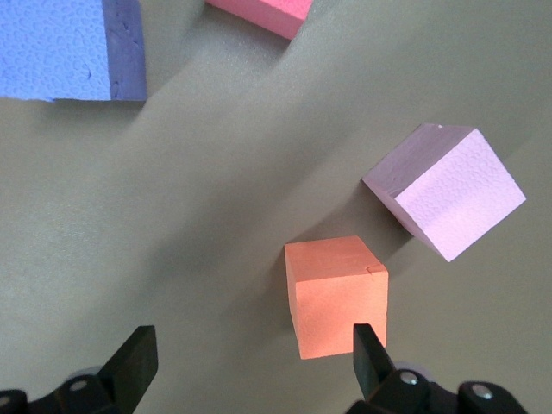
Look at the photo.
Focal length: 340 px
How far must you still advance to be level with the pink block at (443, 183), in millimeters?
35
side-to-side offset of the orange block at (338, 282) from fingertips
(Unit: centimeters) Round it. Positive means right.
5
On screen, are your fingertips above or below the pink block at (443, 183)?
below
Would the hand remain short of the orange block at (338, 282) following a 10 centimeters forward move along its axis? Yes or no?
no
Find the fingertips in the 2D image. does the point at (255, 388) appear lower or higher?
lower
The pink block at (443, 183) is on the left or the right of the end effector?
right
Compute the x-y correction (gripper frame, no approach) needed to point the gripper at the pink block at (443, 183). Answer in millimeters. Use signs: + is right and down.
(107, -70)
